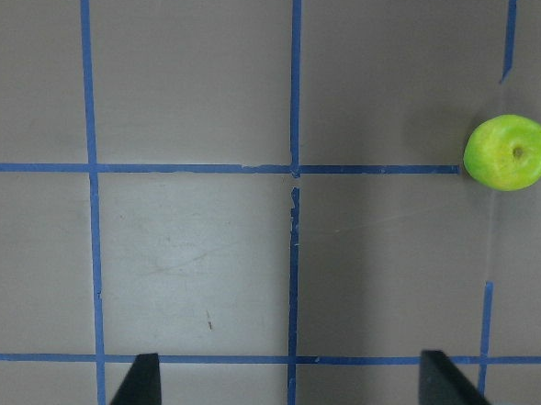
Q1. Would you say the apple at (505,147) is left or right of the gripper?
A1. right

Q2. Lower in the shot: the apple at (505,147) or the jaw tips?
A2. the jaw tips

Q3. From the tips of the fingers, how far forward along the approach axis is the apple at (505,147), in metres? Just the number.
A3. 0.290

